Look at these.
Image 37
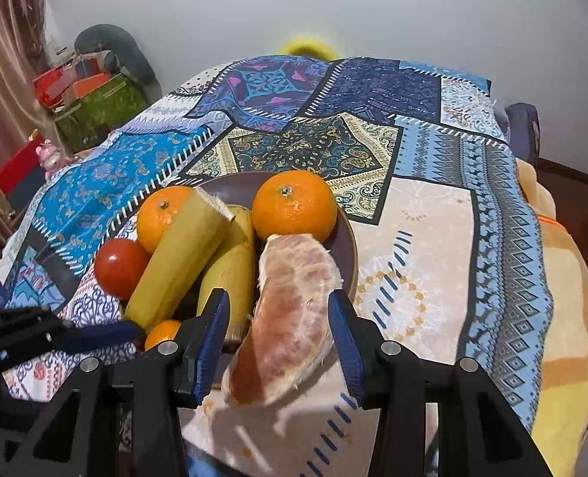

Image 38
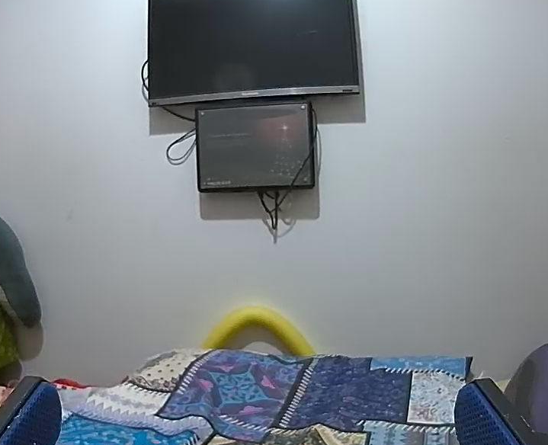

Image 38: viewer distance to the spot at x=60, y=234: 169 cm
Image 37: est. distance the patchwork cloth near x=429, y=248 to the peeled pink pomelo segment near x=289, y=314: 14 cm
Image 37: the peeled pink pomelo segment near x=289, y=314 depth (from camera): 13 cm
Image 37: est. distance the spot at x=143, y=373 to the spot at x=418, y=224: 23 cm
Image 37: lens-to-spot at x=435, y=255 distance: 20 cm
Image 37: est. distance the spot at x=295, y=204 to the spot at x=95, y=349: 16 cm
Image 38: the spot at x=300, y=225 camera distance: 160 cm
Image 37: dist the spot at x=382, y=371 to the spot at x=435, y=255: 15 cm
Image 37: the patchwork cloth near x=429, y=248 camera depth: 20 cm
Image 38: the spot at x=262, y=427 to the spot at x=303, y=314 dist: 92 cm
